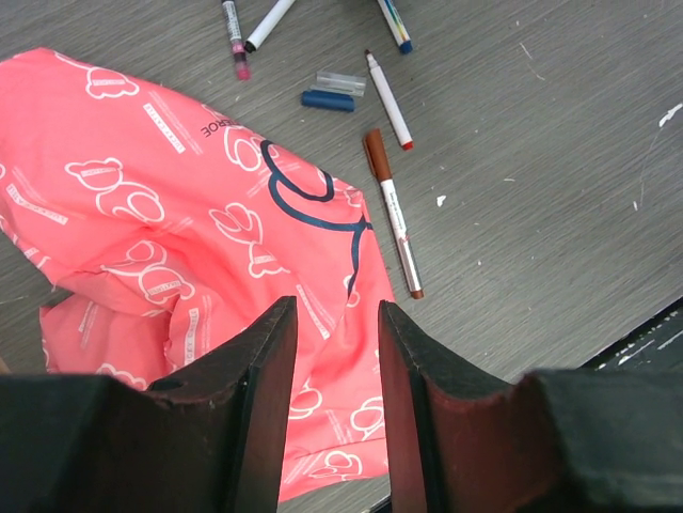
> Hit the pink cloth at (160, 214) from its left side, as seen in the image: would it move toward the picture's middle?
yes
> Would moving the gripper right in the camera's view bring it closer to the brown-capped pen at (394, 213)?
yes
